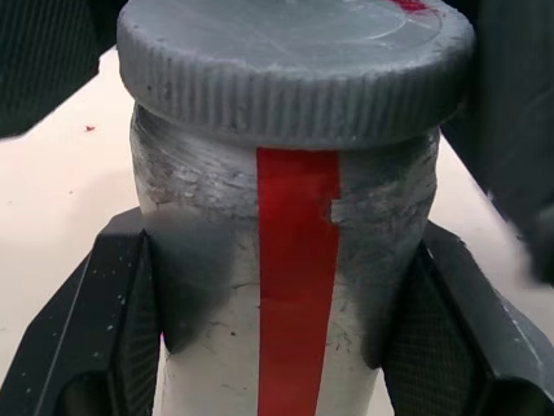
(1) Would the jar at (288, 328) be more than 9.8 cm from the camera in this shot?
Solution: no
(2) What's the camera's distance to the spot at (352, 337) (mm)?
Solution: 75 mm
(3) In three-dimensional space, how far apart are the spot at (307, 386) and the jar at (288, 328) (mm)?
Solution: 13 mm
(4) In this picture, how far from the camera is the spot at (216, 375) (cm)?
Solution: 7.8 cm
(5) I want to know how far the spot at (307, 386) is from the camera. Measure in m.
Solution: 0.077 m
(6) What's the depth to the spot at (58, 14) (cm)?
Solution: 6.9 cm
